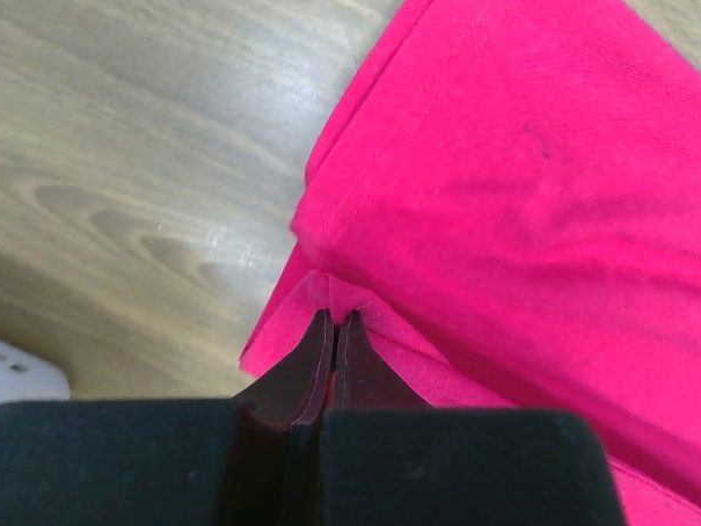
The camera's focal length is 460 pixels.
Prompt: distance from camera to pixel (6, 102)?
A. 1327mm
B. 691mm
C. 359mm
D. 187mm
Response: D. 187mm

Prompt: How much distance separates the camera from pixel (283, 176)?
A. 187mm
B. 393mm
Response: A. 187mm

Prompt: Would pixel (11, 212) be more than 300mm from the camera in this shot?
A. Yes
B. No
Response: B. No

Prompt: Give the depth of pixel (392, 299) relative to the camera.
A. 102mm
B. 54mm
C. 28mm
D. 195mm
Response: D. 195mm

